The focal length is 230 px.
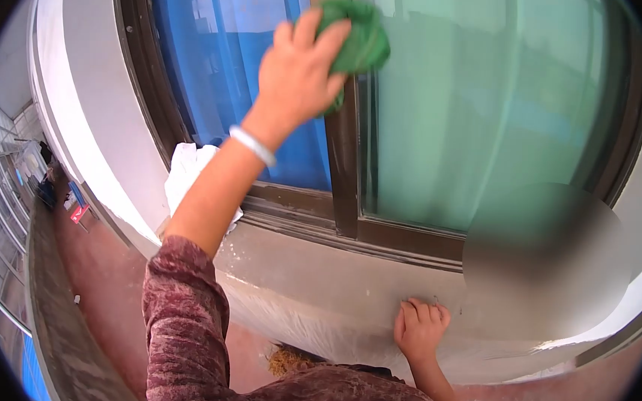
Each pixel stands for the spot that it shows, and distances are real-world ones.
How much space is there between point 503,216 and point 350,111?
0.406 m

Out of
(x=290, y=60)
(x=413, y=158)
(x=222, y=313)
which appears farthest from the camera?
(x=413, y=158)

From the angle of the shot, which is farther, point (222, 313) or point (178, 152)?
point (178, 152)

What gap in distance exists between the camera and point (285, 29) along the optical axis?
0.674 ft

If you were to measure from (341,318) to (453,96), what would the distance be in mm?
530

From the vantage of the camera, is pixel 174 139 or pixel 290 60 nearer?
pixel 290 60

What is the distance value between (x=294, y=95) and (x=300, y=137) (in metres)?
0.357

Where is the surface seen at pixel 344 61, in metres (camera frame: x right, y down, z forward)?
(0.026, -0.161, 0.235)

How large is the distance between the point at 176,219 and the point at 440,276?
20.47 inches

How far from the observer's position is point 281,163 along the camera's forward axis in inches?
24.93

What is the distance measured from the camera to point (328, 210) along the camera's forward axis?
1.847 ft

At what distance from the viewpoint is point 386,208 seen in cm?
68.2

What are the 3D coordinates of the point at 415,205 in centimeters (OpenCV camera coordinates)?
(26.9, 1.6, 62.3)

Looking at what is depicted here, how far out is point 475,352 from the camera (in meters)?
0.386

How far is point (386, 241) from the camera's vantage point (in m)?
0.658

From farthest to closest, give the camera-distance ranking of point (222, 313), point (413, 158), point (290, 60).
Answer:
point (413, 158) > point (222, 313) > point (290, 60)

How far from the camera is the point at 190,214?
24.4 cm

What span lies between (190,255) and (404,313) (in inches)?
14.82

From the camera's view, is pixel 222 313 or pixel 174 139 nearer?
pixel 222 313

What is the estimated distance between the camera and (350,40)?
0.224 meters

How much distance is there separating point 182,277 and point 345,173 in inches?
11.98

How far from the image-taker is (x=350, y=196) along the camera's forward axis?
43.7 centimetres

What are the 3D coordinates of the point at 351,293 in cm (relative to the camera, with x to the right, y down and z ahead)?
(6.3, 19.9, 46.5)
